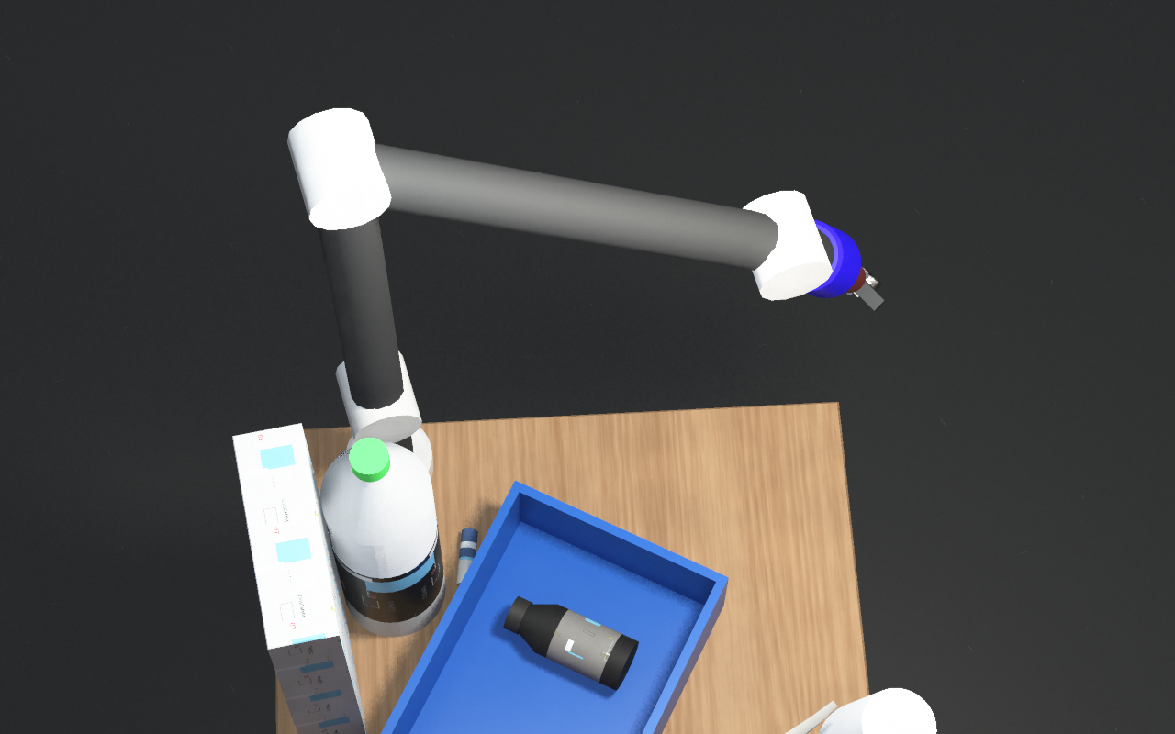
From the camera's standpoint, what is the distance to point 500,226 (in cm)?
182.0

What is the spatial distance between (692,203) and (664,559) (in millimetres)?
399

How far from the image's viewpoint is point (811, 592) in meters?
2.235

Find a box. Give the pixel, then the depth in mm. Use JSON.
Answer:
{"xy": [298, 582], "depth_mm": 1911}

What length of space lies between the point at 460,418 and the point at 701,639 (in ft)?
2.856

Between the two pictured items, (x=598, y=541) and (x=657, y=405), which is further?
(x=657, y=405)

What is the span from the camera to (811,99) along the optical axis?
3159 millimetres

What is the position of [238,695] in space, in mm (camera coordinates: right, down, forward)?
(-387, 364, 2852)

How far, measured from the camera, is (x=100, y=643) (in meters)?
2.875

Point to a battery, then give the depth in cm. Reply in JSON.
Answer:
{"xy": [466, 551], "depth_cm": 223.3}

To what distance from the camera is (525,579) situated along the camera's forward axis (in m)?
2.235

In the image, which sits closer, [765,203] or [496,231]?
[765,203]

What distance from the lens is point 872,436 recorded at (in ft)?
9.778

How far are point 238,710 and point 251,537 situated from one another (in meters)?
0.963

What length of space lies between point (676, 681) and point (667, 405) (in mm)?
897

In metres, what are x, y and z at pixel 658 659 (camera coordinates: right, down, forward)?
(0.061, 0.250, 2.207)

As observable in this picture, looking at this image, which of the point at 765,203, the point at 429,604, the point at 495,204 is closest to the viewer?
the point at 495,204

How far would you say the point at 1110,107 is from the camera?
10.356ft

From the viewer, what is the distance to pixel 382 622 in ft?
7.156
